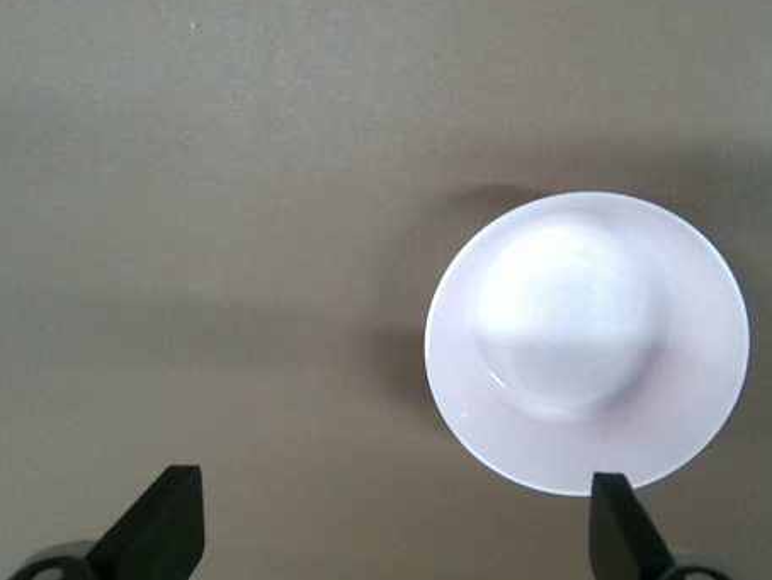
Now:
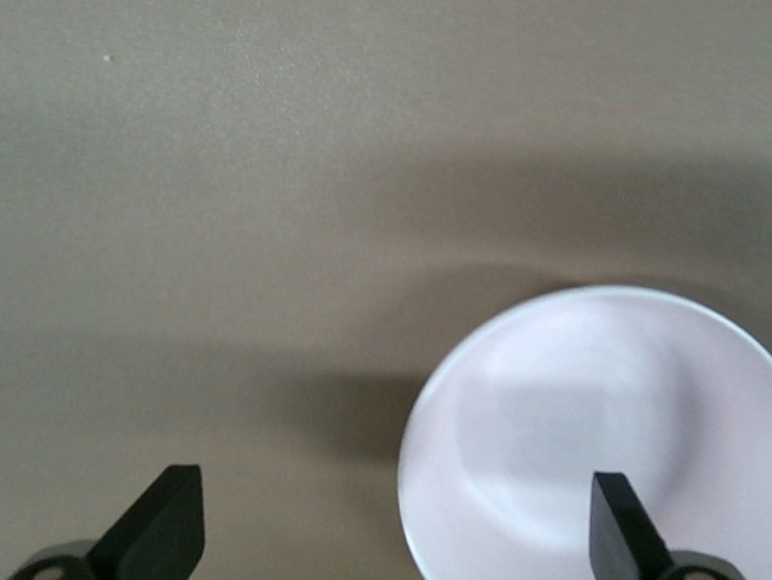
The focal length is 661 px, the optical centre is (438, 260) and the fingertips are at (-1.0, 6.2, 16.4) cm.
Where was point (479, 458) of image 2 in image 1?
[490, 348]
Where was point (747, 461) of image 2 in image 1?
[702, 343]
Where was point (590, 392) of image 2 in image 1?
[580, 296]
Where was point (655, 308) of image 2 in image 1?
[630, 226]
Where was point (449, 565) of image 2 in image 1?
[472, 430]
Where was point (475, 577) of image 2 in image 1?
[492, 438]
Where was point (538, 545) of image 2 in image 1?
[540, 415]
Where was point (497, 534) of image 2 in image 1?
[507, 407]
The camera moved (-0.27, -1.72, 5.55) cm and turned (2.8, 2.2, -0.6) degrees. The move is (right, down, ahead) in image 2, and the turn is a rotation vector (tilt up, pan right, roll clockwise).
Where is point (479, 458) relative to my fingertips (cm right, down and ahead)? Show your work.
Match in image 1: (490, 348)
Lens distortion: small
Corrected for the turn = (490, 348) rotated by (-2.8, -2.2, 0.6) degrees = (464, 381)
Parallax in y = 381 - 458 = -77 px
Pixels from centre = 381 - 260 = 121 px
Depth = (focal length * move down - pixels from centre * move ahead) / parallax = (661 * (-1.72) - 121 * 5.55) / (-77) = (-1136.92 - 671.55) / (-77) = -1808.47 / (-77) = 23.5 cm
Right of the camera = (x - centre x) * depth / focal length = (479 - 438) * 23.5 / 661 = 1.5 cm
Down from the camera = (y - centre y) * depth / focal length = (458 - 260) * 23.5 / 661 = 7.0 cm
From the fingertips = (right, down, depth) - fingertips = (1.5, 7.0, 23.5) - (-1.0, 6.2, 16.4) = (2.5, 0.8, 7.1) cm
Between the fingers? no
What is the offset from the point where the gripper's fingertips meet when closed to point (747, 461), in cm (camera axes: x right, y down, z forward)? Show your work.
Match in image 1: (702, 343)
Lens distortion: small
Corrected for the turn = (702, 343) rotated by (-2.8, -2.2, 0.6) degrees = (674, 377)
Parallax in y = 377 - 461 = -84 px
Pixels from centre = 377 - 260 = 117 px
Depth = (focal length * move down - pixels from centre * move ahead) / parallax = (661 * (-1.72) - 117 * 5.55) / (-84) = (-1136.92 - 649.35) / (-84) = -1786.27 / (-84) = 21.3 cm
Right of the camera = (x - centre x) * depth / focal length = (747 - 438) * 21.3 / 661 = 10.0 cm
Down from the camera = (y - centre y) * depth / focal length = (461 - 260) * 21.3 / 661 = 6.5 cm
From the fingertips = (right, down, depth) - fingertips = (10.0, 6.5, 21.3) - (-1.0, 6.2, 16.4) = (11.0, 0.3, 4.9) cm
Between the fingers? no
